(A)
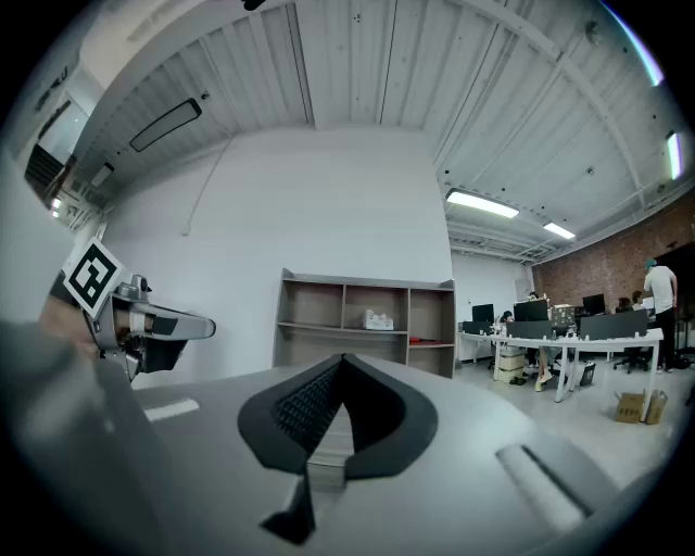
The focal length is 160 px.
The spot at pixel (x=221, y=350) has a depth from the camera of 30.5 in.
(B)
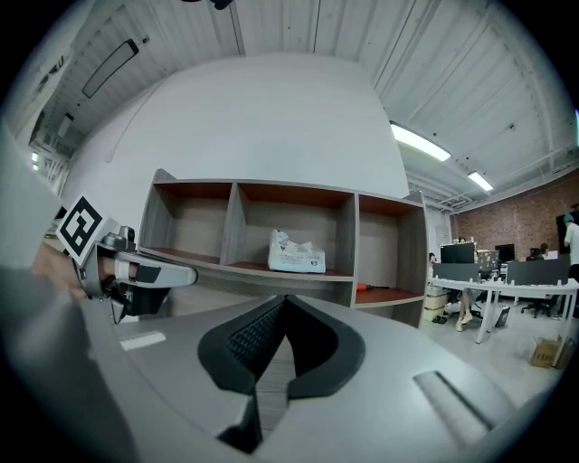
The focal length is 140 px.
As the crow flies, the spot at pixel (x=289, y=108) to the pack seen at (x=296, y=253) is 26.2 in.
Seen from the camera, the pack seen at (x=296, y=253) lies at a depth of 12.6 in.
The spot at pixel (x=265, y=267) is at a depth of 13.8 in.
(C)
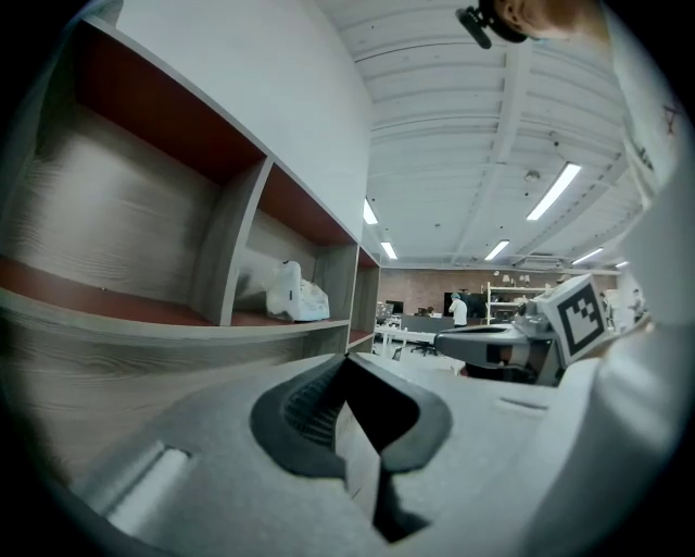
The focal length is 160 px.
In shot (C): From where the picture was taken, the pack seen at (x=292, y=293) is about 9.7 in away.
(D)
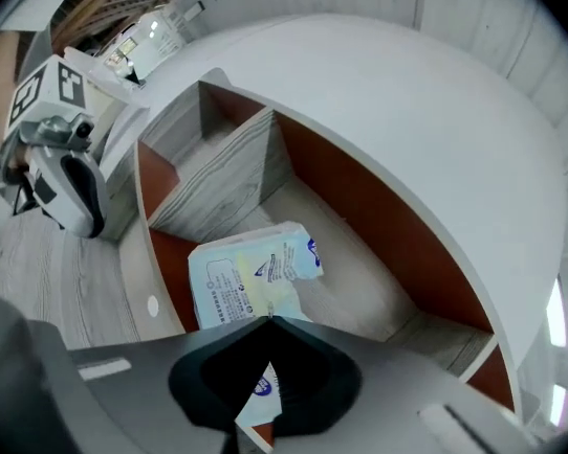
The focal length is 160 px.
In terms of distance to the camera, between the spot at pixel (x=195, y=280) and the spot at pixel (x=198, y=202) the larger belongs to the spot at pixel (x=198, y=202).
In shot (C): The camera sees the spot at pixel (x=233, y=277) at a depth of 5.8 in.
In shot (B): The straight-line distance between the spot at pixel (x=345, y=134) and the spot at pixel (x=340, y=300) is 25.5 in.
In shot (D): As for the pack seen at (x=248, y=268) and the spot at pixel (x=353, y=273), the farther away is the spot at pixel (x=353, y=273).
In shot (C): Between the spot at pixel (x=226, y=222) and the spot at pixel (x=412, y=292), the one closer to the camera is the spot at pixel (x=226, y=222).
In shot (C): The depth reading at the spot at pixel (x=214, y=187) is 8.2 in.
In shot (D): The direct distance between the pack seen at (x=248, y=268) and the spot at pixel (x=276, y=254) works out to 0.9 in.
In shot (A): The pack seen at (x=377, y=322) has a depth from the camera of 29.1 in.
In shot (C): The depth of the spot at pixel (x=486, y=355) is 5.0 in.
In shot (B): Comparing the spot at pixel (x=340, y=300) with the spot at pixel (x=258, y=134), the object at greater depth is the spot at pixel (x=258, y=134).
